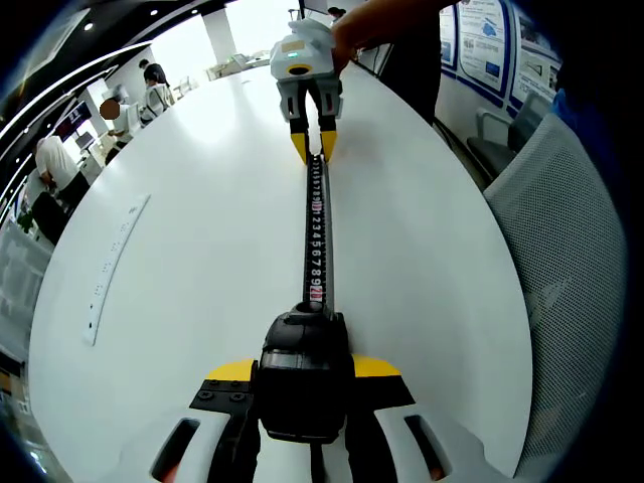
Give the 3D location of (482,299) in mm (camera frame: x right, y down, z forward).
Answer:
(176, 45, 161)

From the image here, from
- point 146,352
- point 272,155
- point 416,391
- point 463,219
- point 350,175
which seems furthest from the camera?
point 272,155

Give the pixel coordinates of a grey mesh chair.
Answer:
[564,251]

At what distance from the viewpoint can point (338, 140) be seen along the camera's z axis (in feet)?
1.054

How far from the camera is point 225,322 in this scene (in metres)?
0.185

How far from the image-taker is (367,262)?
0.656 feet

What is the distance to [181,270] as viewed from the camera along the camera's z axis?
22.3 cm

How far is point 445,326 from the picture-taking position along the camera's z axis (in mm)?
156

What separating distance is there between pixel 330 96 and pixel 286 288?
24.7 centimetres

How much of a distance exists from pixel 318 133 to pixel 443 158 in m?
0.226

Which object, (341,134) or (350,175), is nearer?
(350,175)

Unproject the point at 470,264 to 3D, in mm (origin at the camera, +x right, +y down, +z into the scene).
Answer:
(173, 10, 182)

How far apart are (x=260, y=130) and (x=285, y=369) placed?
443mm

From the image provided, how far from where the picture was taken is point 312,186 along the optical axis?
257 mm

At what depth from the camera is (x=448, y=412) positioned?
11.6 centimetres

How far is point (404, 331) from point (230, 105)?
0.772 m

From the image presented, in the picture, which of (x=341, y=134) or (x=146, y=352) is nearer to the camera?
(x=146, y=352)

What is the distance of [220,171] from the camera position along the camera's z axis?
1.039ft
